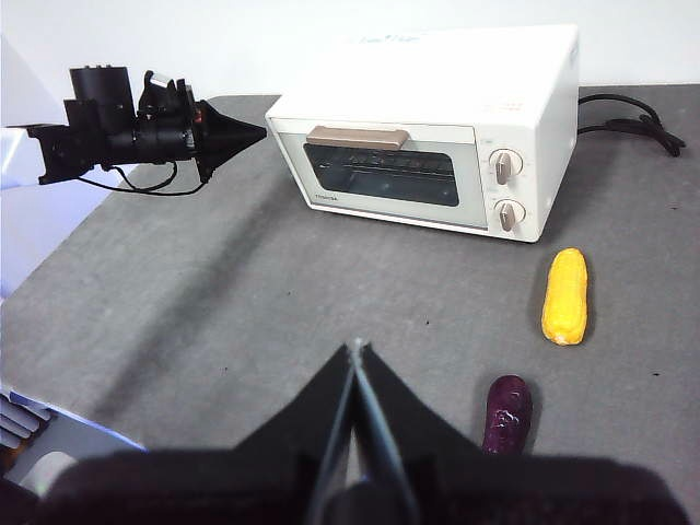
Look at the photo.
What's the depth to the oven at (439,131)? Give it in centimeters. 55.5
Depth reading at the point at (468,113)? Give it in centimeters. 53.7
The point at (488,300) and the point at (120,198): which of them is farther from the lens? point at (120,198)
Depth of the point at (480,72) from the viewer? Give it in centimeters. 58.4
